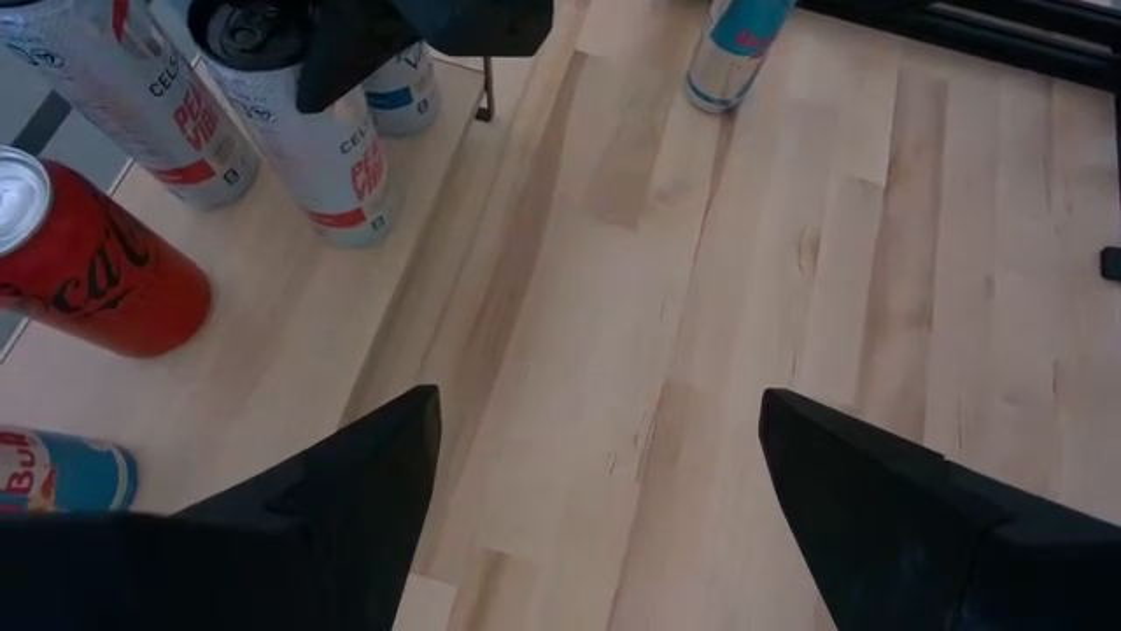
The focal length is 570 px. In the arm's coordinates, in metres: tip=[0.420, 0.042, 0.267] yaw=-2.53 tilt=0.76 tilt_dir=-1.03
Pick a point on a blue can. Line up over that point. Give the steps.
Blue can: pixel (67, 474)
Spot straight below the gripper: (555, 524)
Offset right in the picture ≈ -0.230 m
Offset up in the picture ≈ 0.013 m
Picture right, in the arm's axes = (cos(yaw), sin(yaw)) = (cos(-2.53), sin(-2.53)) = (-0.819, -0.574)
Picture up, in the arm's axes = (-sin(yaw), cos(yaw)) = (0.574, -0.819)
Move = offset right * picture right + offset up * picture up = -0.230 * (-0.819, -0.574) + 0.013 * (0.574, -0.819) = (0.196, 0.121) m
New position = tip + move = (0.420, 0.042) + (0.196, 0.121) = (0.616, 0.163) m
Length of the move = sqrt(0.196^2 + 0.121^2) = 0.230 m
Lined up to begin with (within 0.02 m)? 0.230 >= 0.02, so no
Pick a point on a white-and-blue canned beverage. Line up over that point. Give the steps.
White-and-blue canned beverage: pixel (733, 44)
Spot straight below the gripper: (555, 524)
Offset right in the picture ≈ 0.120 m
Offset up in the picture ≈ 0.312 m
Picture right, in the arm's axes = (cos(yaw), sin(yaw)) = (cos(-2.53), sin(-2.53)) = (-0.819, -0.574)
Picture up, in the arm's axes = (-sin(yaw), cos(yaw)) = (0.574, -0.819)
Move = offset right * picture right + offset up * picture up = 0.120 * (-0.819, -0.574) + 0.312 * (0.574, -0.819) = (0.081, -0.324) m
New position = tip + move = (0.420, 0.042) + (0.081, -0.324) = (0.501, -0.282) m
Length of the move = sqrt(0.081^2 + (-0.324)^2) = 0.334 m
Lined up to begin with (within 0.02 m)? 0.334 >= 0.02, so no
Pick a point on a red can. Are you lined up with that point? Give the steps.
Red can: pixel (98, 279)
Spot straight below the gripper: (555, 524)
Offset right in the picture ≈ -0.213 m
Offset up in the picture ≈ 0.093 m
Picture right, in the arm's axes = (cos(yaw), sin(yaw)) = (cos(-2.53), sin(-2.53)) = (-0.819, -0.574)
Picture up, in the arm's axes = (-sin(yaw), cos(yaw)) = (0.574, -0.819)
Move = offset right * picture right + offset up * picture up = -0.213 * (-0.819, -0.574) + 0.093 * (0.574, -0.819) = (0.228, 0.046) m
New position = tip + move = (0.420, 0.042) + (0.228, 0.046) = (0.648, 0.088) m
Length of the move = sqrt(0.228^2 + 0.046^2) = 0.233 m
Lined up (within 0.02 m)? 0.233 >= 0.02, so no
